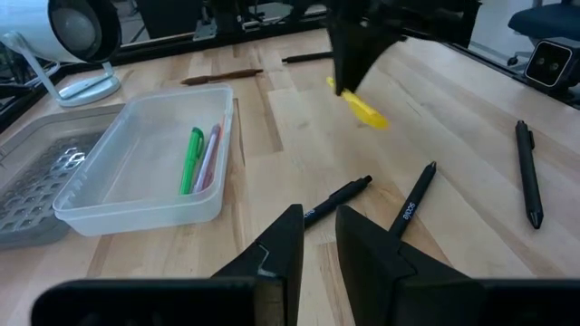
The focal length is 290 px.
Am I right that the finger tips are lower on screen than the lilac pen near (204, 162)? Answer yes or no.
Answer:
Yes.
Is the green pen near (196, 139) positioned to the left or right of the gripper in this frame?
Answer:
left
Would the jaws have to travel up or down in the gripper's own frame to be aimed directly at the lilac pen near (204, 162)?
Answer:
down
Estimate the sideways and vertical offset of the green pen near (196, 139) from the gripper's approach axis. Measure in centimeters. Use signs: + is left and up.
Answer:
(+12.4, -3.3)
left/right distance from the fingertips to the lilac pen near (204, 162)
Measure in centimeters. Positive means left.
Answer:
+10.8
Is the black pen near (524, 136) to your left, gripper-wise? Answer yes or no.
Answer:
No.
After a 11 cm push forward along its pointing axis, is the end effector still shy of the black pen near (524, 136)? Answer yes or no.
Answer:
Yes.
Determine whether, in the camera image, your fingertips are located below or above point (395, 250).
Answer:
Above.
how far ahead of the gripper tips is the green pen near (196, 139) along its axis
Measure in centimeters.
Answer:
23.8
